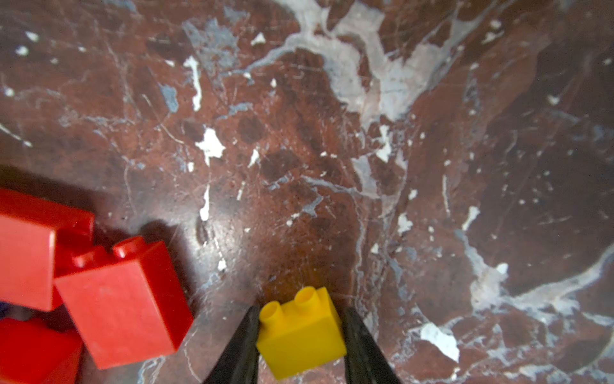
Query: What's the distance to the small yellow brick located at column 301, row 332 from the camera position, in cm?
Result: 7.9 centimeters.
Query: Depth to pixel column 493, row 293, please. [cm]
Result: 9.9 centimeters.
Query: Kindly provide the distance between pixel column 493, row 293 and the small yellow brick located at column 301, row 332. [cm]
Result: 9.0 centimeters.
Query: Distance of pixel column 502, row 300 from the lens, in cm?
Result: 10.0 centimeters.
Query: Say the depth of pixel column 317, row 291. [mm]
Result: 91 millimeters.
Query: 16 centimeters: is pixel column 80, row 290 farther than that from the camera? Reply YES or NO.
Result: NO.
